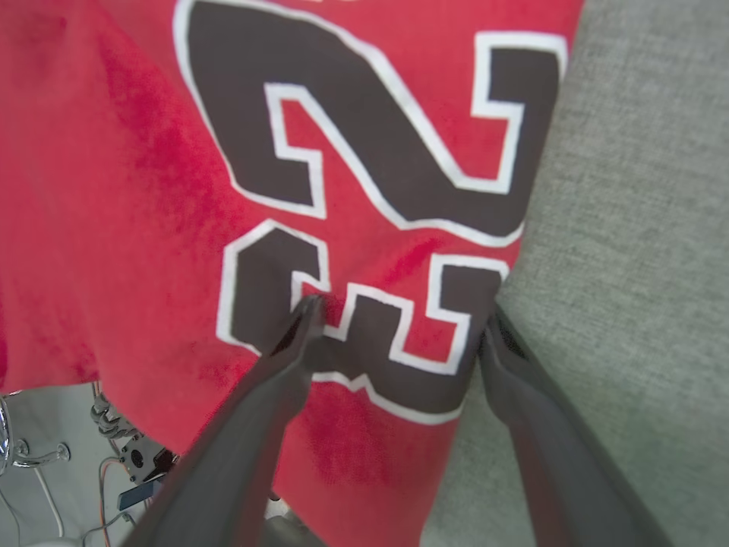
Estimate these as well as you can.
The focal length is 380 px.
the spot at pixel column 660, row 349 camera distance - 8.1cm
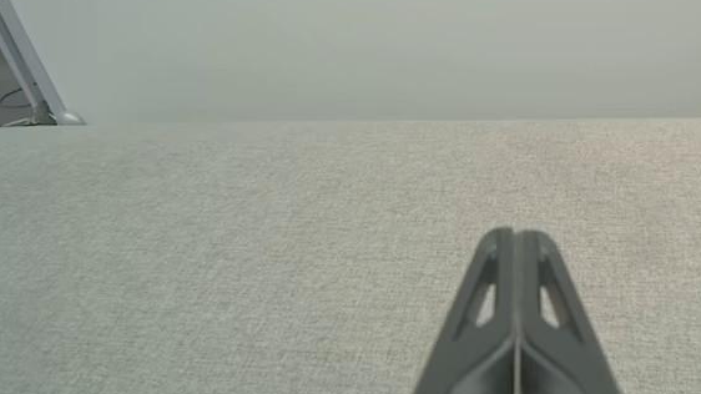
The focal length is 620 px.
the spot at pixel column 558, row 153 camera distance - 39.1cm
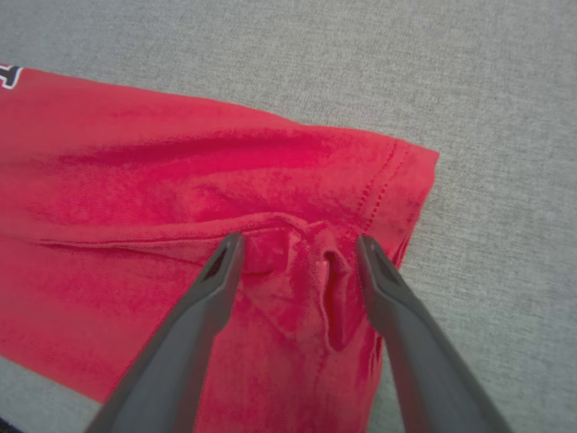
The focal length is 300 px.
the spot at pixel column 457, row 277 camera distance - 11.2cm
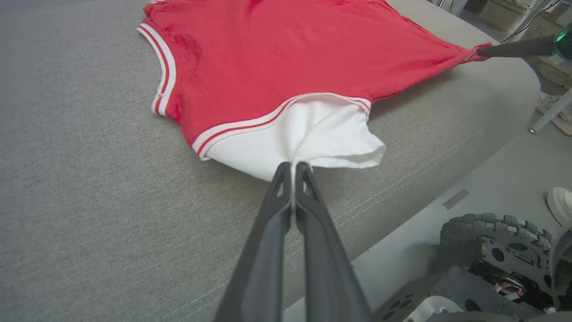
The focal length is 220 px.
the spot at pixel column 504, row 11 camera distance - 183.0cm
